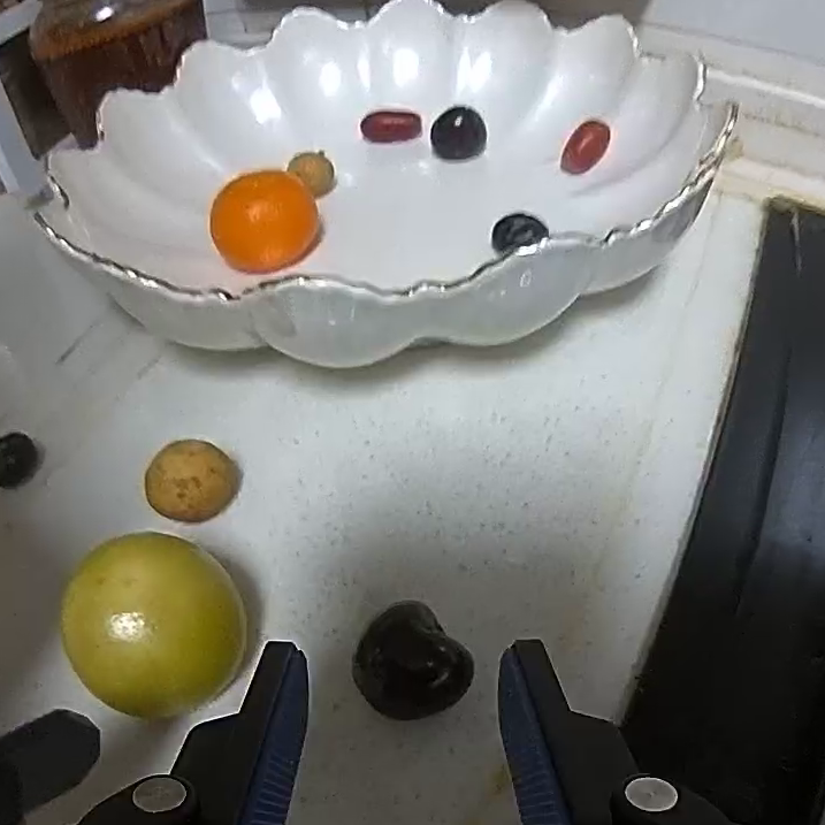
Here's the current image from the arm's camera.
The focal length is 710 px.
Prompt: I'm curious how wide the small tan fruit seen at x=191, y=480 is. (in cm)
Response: 2.9 cm

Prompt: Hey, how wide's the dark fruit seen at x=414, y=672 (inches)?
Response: 1.1 in

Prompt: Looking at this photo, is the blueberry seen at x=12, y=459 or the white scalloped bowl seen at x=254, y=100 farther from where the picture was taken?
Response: the white scalloped bowl

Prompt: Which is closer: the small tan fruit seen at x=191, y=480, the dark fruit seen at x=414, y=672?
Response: the dark fruit

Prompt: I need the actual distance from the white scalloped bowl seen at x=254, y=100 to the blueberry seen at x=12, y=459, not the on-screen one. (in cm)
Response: 23.5 cm

